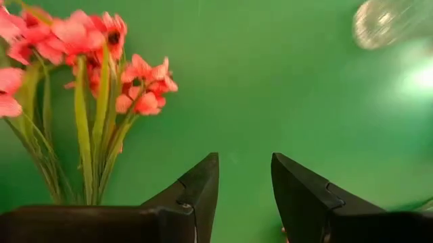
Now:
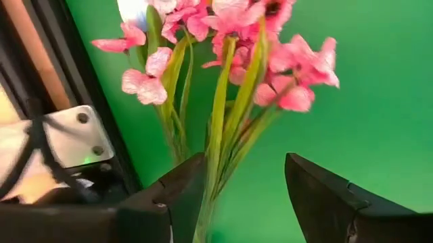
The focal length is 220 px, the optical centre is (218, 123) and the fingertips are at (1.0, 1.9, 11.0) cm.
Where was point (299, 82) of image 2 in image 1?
[147, 89]
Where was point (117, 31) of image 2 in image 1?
out of view
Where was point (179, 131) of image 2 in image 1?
[47, 150]
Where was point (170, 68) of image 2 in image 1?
[25, 86]
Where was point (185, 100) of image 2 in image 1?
[47, 120]
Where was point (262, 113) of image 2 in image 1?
[125, 119]
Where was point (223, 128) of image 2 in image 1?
[90, 135]
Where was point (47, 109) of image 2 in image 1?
out of view
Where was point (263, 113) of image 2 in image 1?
[125, 119]
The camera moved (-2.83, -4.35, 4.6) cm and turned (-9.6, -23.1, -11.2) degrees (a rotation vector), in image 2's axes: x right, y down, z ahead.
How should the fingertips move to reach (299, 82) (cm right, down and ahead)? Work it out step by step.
Match in image 1: (147, 89)
Lens distortion: small
Corrected for the turn = (147, 89) rotated by (9.6, 23.1, 11.2) degrees = (248, 47)
Parallax in x = 248 − 299 = -51 px
Pixels from centre = 248 − 218 = 30 px
Depth = (focal length × move right − pixels from centre × move ahead) ÷ parallax = (220 × (-2.83) − 30 × 4.6) ÷ (-51) = (-622.6 − 138) ÷ (-51) = -760.6 ÷ (-51) = 14.9 cm
Right of the camera = (x − centre x) × depth ÷ focal length = (299 − 218) × 14.9 ÷ 220 = 5.5 cm
Down from the camera = (y − centre y) × depth ÷ focal length = (82 − 123) × 14.9 ÷ 220 = -2.8 cm
From the fingertips = (right, down, depth) − fingertips = (5.5, -2.8, 14.9) − (1.0, 1.9, 11.0) = (4.5, -4.7, 3.9) cm
Would the fingertips close on that exact spot? no
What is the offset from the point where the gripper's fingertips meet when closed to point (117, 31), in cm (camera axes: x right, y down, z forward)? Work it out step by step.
Match in image 1: out of view, so can't triangulate
Depth ≈ 16.7 cm
Right of the camera ≈ -7.8 cm
Down from the camera ≈ -7.1 cm
From the fingertips = (right, down, depth) − fingertips = (-7.8, -7.1, 16.7) − (1.0, 1.9, 11.0) = (-8.8, -9.0, 5.7) cm
Would the fingertips close on that exact spot? no
